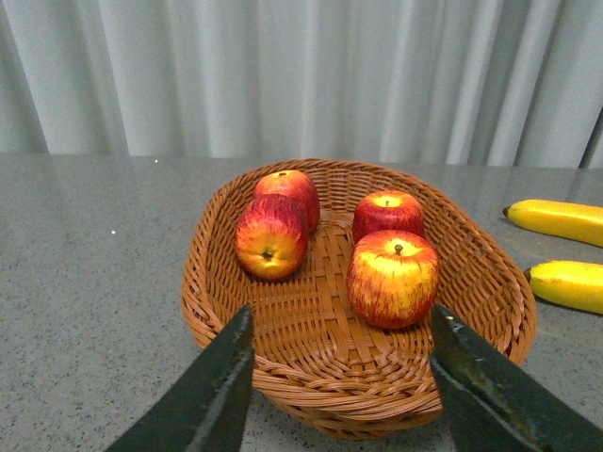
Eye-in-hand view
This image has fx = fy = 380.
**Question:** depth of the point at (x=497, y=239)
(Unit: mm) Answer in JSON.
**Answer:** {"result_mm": 439}

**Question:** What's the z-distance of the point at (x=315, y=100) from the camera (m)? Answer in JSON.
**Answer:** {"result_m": 0.621}

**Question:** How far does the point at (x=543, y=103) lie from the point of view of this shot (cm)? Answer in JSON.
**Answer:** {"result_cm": 63.9}

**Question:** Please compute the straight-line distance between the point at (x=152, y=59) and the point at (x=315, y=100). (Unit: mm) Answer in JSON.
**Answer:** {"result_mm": 274}

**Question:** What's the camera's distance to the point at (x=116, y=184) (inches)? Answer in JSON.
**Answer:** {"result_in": 21.8}

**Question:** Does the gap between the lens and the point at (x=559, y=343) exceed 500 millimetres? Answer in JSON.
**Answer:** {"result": false}

